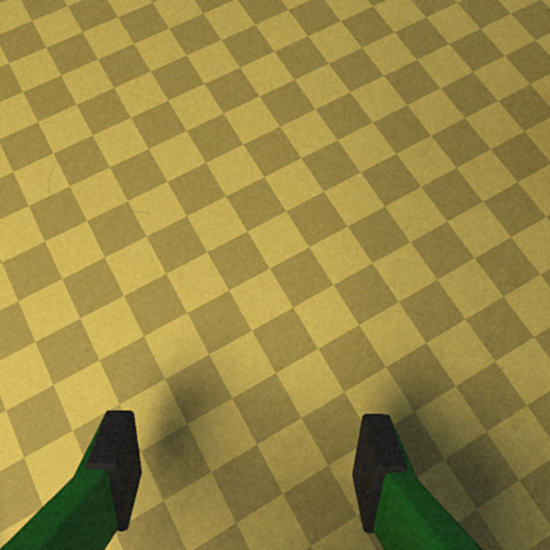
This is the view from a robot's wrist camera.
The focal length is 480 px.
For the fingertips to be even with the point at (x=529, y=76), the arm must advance 12.3 cm.
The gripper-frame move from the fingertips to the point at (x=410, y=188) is 6.4 cm right, 5.0 cm up and 8.4 cm forward.
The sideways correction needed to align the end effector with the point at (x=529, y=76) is 12.2 cm right.
